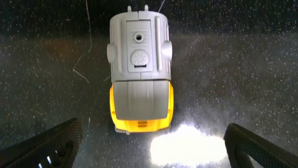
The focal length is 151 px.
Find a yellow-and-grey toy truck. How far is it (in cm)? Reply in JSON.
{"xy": [139, 70], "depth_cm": 10.4}
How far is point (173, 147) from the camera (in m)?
0.17
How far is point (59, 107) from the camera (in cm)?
16.8
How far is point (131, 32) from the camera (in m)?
0.10
